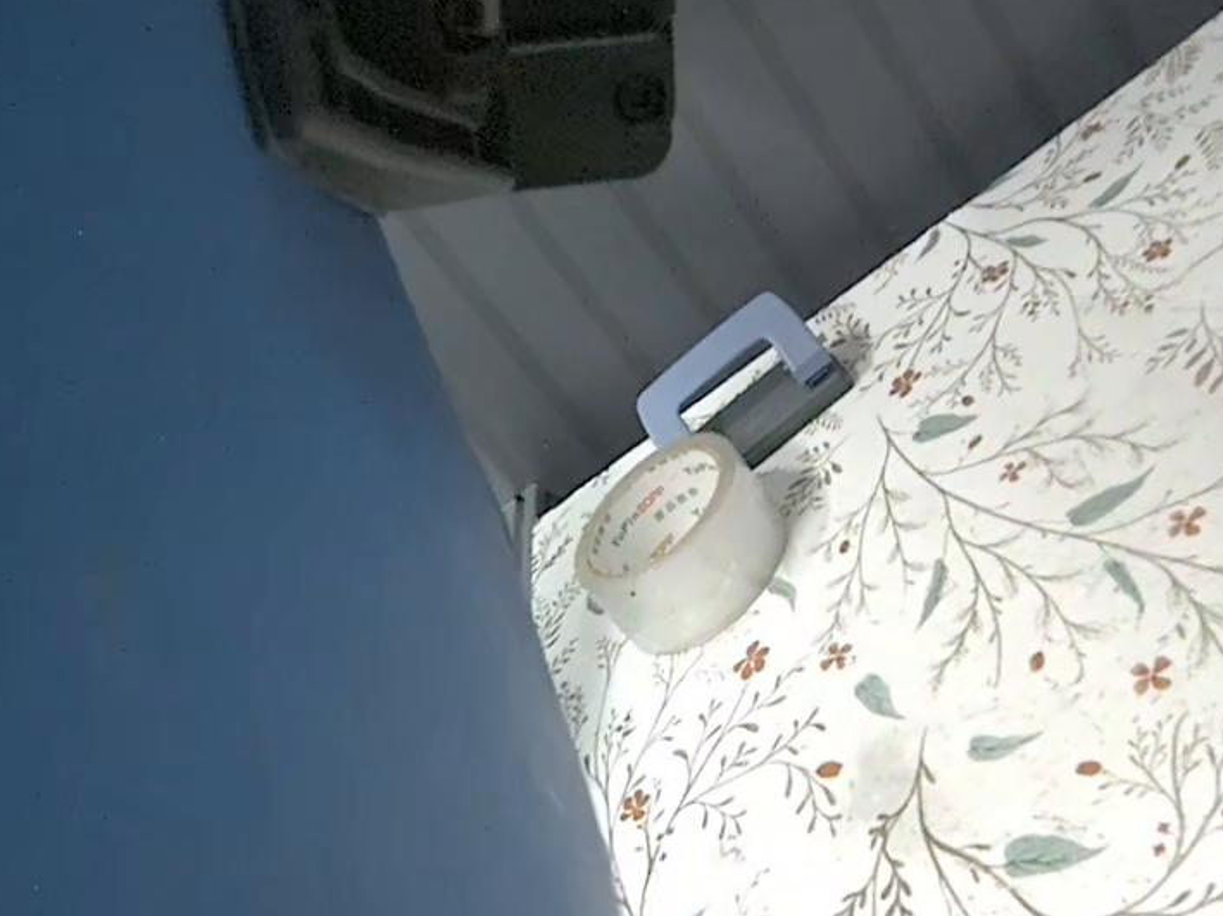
What gripper opening do I need for the tape roll? 9.3 cm
